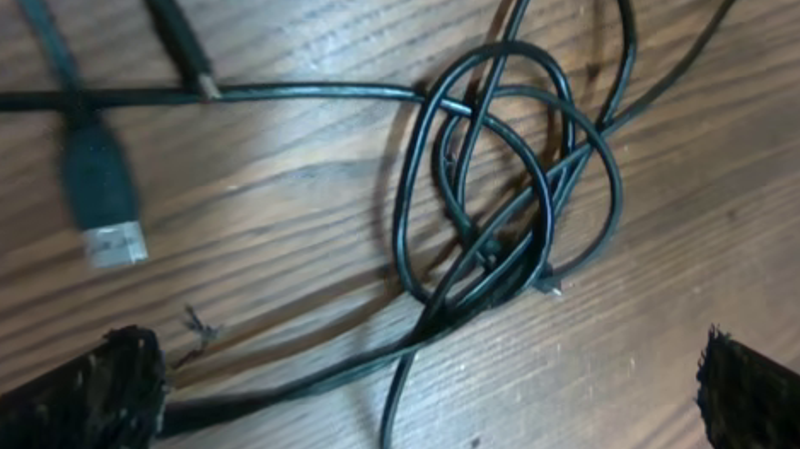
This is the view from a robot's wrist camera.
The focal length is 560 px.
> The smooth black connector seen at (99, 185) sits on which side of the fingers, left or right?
Left.
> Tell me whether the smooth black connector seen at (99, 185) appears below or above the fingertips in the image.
Above.
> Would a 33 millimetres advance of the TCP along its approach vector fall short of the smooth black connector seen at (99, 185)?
Yep.
